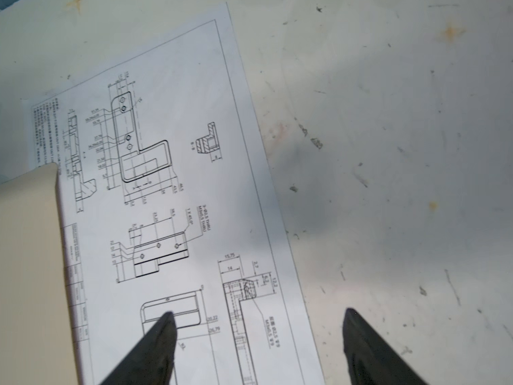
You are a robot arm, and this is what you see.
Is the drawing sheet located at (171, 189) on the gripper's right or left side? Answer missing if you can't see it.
Horizontally, the drawing sheet located at (171, 189) is offset from the gripper to the left.
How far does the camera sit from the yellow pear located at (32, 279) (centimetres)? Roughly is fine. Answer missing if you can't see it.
missing
